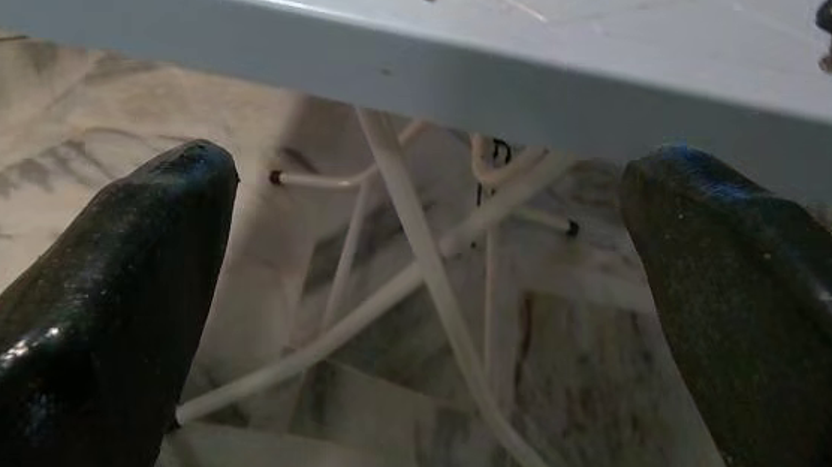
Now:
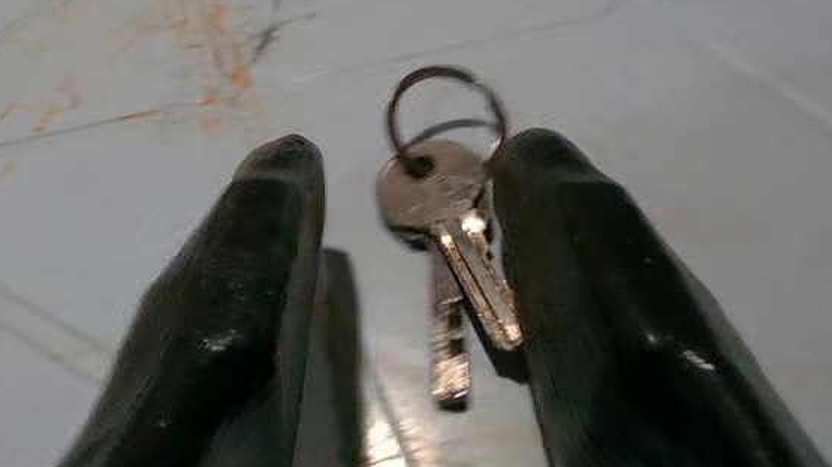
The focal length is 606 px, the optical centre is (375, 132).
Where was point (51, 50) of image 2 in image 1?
out of view
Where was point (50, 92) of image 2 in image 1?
out of view
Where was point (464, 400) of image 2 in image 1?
out of view
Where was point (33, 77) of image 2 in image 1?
out of view
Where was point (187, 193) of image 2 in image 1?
out of view
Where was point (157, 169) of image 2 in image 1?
out of view
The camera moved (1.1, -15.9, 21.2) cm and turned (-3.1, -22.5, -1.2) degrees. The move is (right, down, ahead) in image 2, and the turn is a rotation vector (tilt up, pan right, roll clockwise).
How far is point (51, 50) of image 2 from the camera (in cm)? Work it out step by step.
Same point in image 1: out of view, so can't triangulate
Depth by eye ≈ 18.0 cm
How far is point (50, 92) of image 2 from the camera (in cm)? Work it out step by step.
Same point in image 1: out of view, so can't triangulate
Depth by eye ≈ 16.4 cm
